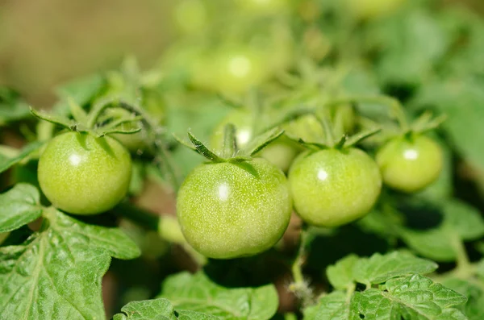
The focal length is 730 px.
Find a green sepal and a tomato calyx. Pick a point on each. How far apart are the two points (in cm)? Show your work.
Green sepal: at (117, 131), depth ≈ 20.6 cm
Tomato calyx: at (91, 120), depth ≈ 21.0 cm
Difference across the image ≈ 0.9 cm
Depth difference = 21.0 − 20.6 = 0.4 cm
Distance = √(difference across the image² + depth difference²) = √(0.9² + 0.4²) = 1.0 cm
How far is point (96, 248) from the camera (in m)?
0.210
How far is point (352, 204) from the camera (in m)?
0.208
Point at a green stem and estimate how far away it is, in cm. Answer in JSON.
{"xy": [158, 146], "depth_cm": 23.7}
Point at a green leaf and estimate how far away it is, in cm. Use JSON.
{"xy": [390, 267], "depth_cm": 20.9}
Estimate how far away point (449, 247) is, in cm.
26.3
